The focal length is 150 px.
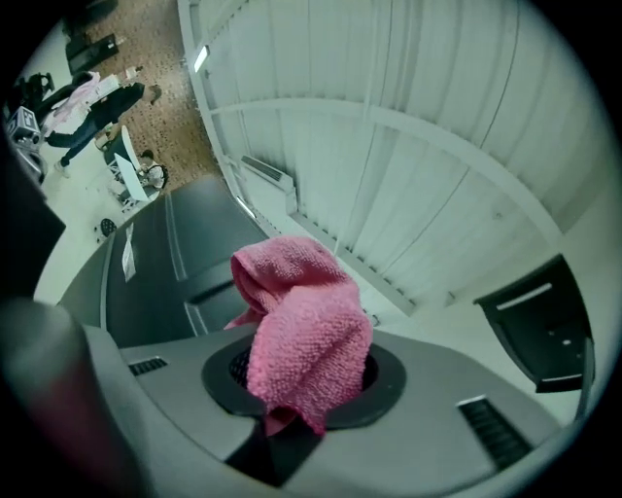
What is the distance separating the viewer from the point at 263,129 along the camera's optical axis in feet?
5.95

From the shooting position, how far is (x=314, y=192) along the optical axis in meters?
1.95

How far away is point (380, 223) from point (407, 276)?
28.62 inches

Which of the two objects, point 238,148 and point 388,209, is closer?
point 388,209

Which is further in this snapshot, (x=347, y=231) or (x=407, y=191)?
(x=347, y=231)

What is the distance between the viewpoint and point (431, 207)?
3.058ft

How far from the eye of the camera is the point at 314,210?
2.21 m

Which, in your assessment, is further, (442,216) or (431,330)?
(431,330)

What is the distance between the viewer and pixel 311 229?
93.65 inches

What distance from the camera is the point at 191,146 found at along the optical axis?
2.64 meters

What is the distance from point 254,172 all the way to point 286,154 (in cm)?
71.4

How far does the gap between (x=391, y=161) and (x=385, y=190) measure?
0.844 ft

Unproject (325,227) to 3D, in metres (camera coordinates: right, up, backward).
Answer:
(0.240, 0.339, -2.286)

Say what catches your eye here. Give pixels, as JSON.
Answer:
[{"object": "pink cloth", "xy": [301, 336]}]

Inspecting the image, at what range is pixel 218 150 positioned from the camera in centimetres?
308.8

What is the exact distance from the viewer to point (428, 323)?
1.57m

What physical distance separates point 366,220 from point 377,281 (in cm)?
91.5

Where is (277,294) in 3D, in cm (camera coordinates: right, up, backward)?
(-2.0, -2.8, -8.8)
